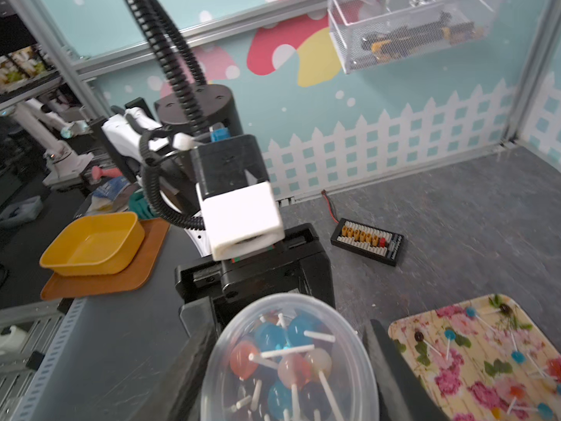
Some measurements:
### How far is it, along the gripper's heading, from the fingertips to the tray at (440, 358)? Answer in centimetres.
19.7 cm

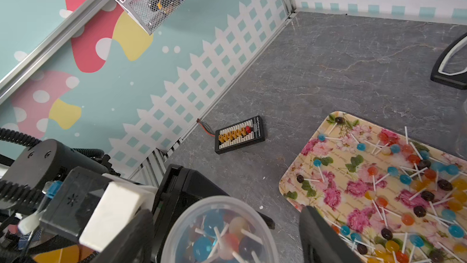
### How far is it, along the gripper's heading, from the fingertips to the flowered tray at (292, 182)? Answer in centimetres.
25.7 cm

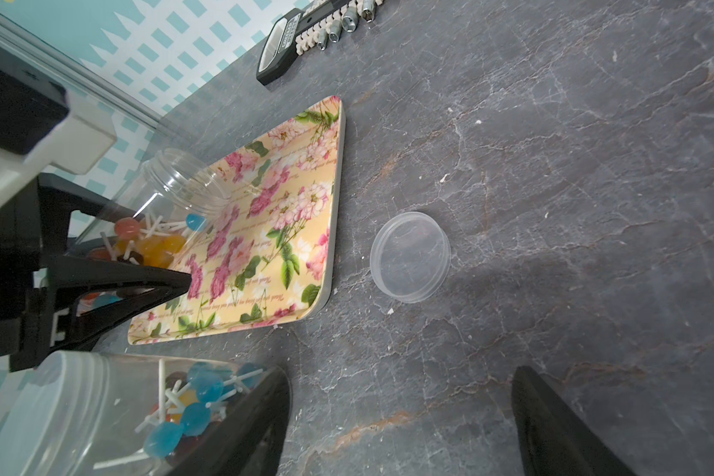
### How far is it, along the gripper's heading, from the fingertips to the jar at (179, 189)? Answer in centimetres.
13.7 cm

